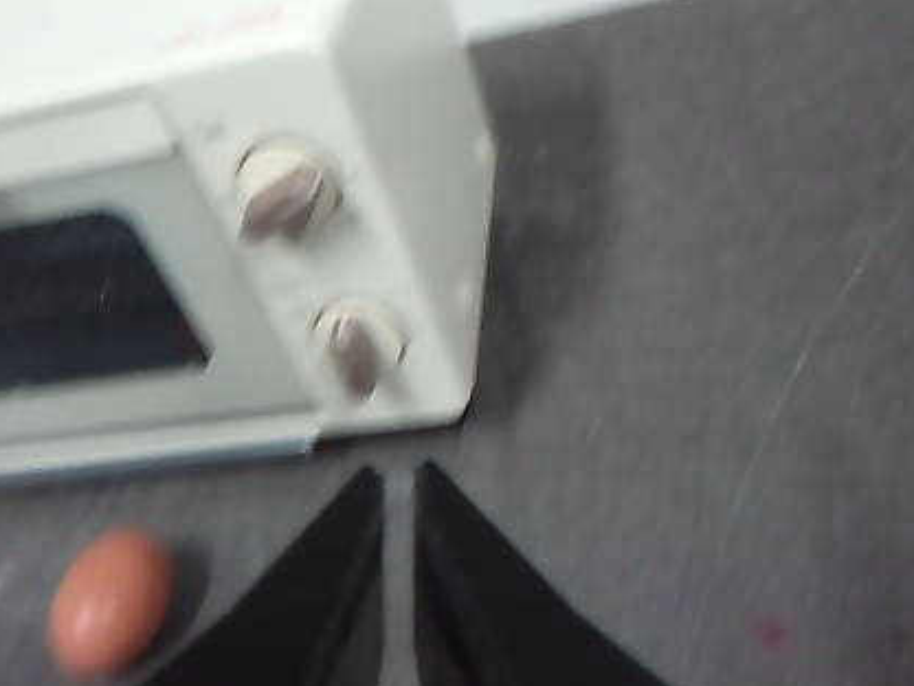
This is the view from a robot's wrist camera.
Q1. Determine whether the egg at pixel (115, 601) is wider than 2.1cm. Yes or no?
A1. Yes.

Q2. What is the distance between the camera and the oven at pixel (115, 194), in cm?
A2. 35.9cm.

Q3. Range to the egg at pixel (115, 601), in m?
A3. 0.378m.

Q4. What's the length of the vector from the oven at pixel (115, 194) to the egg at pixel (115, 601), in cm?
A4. 15.5cm.

